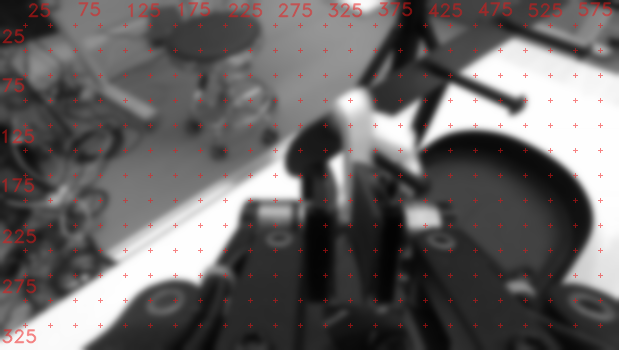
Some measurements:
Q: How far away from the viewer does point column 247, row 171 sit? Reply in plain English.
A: Roughly 119.3 centimetres.
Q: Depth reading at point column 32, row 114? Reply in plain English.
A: That's 119.5 centimetres.
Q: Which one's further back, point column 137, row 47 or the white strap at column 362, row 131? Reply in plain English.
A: Point column 137, row 47 is the farther one.
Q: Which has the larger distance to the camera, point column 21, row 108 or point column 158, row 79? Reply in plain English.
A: Point column 158, row 79 is more distant.
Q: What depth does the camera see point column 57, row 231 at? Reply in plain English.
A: Point column 57, row 231 sits about 105.2 centimetres away.
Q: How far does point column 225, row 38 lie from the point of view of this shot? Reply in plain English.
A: Maybe 98.2 centimetres.
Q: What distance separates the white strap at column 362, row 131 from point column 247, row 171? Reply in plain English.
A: Best guess: 112.0 centimetres.
